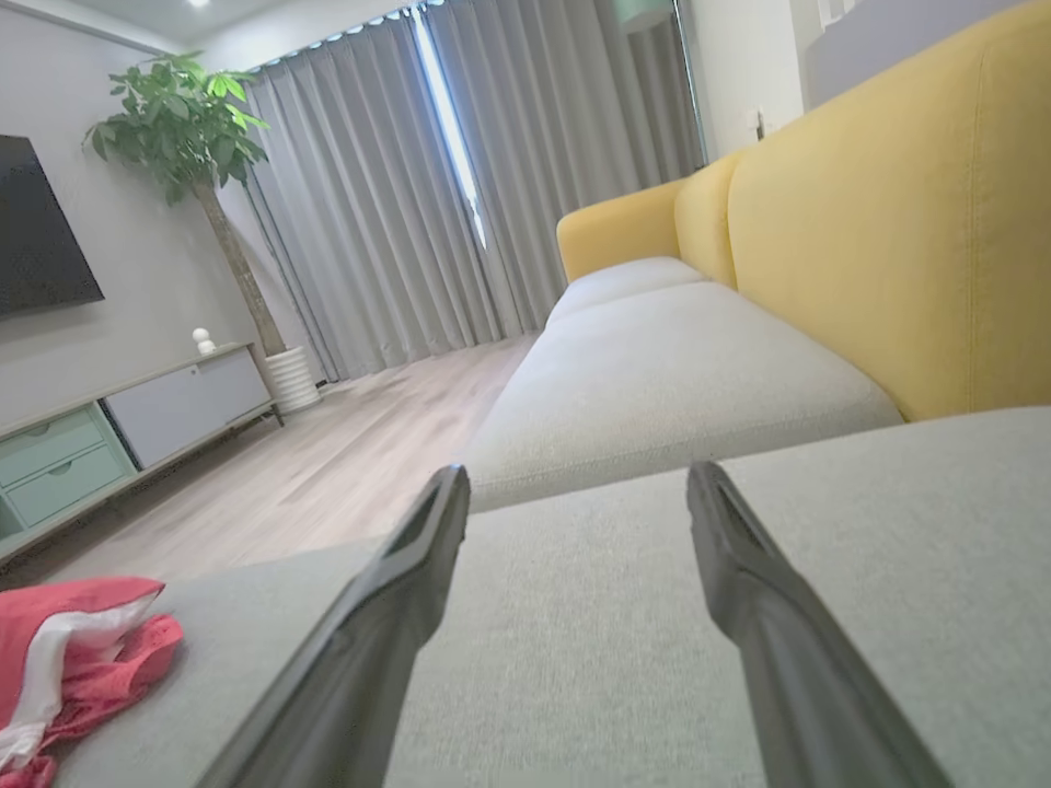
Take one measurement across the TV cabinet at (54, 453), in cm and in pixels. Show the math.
Physical size ≈ 36.5 cm
Opposite edges: (39, 416), (79, 514)
Size in pixels = √((79 - 39)² + (514 - 416)²) = 106 px
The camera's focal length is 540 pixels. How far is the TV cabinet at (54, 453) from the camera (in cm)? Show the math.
Depth = focal length · physical size / size in pixels = 540 · 36.5 / 106 = 185.9 cm
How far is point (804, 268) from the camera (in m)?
0.905
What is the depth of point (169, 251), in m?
2.892
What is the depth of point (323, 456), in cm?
220.5
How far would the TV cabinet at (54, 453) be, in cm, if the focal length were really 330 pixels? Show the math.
Depth = focal length · physical size / size in pixels = 330 · 36.5 / 106 = 113.6 cm
